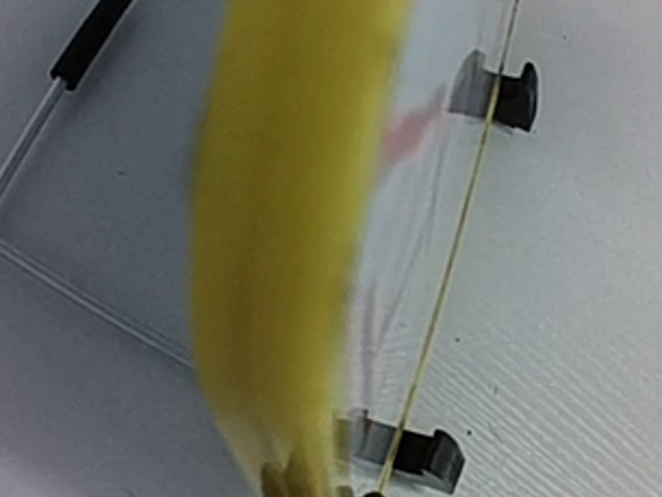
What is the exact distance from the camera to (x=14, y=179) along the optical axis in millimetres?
228

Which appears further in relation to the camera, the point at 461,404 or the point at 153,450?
the point at 461,404

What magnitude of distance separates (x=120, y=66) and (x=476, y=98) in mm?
150

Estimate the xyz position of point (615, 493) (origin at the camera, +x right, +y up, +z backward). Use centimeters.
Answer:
(10.8, -9.7, -26.1)

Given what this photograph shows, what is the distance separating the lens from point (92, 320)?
0.22 meters

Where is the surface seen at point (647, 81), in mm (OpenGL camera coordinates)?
(168, 85, -359)

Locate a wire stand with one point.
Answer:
(79, 181)

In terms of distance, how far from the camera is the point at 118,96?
25.2 cm

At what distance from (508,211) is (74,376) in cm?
17.7

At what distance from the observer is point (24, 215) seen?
0.739ft

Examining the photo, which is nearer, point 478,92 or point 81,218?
point 81,218

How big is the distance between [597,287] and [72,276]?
0.20 m

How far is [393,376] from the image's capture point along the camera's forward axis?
0.25m

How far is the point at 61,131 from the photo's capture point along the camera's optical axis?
0.787 feet

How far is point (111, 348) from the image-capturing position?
22.1cm

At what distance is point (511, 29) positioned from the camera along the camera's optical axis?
33.7 centimetres

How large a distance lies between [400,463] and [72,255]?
0.12 metres

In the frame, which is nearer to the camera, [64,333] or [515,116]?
[64,333]
